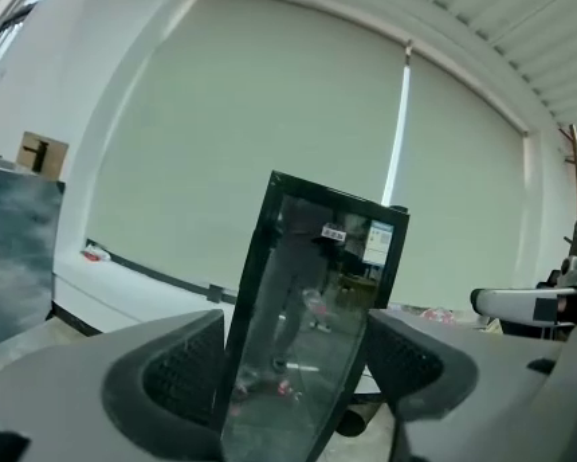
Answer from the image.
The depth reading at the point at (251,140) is 107.8 cm.
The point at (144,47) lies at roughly 83.5 cm from the camera.
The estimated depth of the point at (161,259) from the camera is 108.1 cm.
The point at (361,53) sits 109.5 cm from the camera.
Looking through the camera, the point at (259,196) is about 110.6 cm away.
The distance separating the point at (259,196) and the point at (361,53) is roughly 128.7 cm.
